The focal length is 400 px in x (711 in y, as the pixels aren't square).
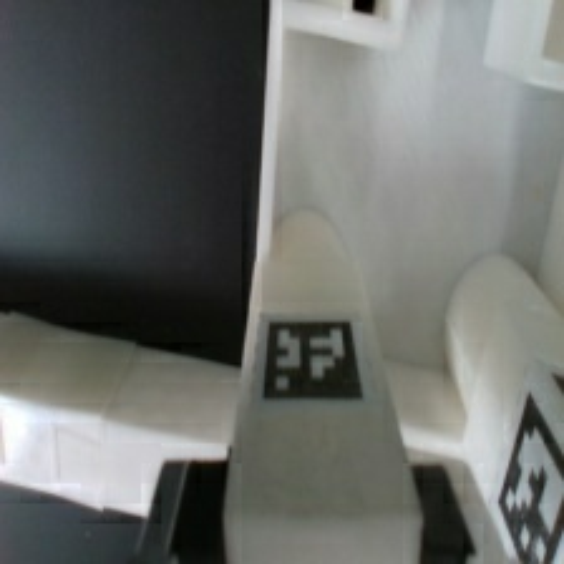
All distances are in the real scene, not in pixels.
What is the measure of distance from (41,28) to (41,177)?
3.0 cm

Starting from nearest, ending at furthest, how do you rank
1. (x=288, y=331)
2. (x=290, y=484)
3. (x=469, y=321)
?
1. (x=290, y=484)
2. (x=288, y=331)
3. (x=469, y=321)

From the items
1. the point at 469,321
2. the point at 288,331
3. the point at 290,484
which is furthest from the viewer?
the point at 469,321

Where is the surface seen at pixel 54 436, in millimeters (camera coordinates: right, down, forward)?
(-77, 30, 133)

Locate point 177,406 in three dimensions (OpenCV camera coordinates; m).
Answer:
(-0.038, 0.025, 0.139)

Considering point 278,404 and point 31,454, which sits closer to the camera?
point 278,404

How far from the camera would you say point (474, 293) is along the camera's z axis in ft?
0.445

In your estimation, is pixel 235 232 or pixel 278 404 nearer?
pixel 278 404

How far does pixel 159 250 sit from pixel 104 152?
0.027 meters

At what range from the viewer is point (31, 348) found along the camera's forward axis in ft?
0.485

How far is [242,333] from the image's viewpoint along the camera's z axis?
0.156 m

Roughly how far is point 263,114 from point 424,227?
0.201ft

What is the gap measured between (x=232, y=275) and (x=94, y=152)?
55mm

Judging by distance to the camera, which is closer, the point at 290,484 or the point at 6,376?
the point at 290,484

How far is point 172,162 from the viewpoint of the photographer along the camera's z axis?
0.143 m

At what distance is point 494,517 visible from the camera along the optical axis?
10.9cm

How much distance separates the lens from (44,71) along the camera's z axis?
0.453 feet

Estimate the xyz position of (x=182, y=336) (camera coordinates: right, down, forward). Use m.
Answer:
(-0.041, 0.013, 0.157)

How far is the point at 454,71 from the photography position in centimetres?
13.0

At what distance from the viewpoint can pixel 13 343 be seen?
14.8 cm

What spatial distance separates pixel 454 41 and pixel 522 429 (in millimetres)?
70

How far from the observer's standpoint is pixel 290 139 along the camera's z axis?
0.450 ft

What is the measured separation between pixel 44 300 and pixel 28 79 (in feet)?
0.156
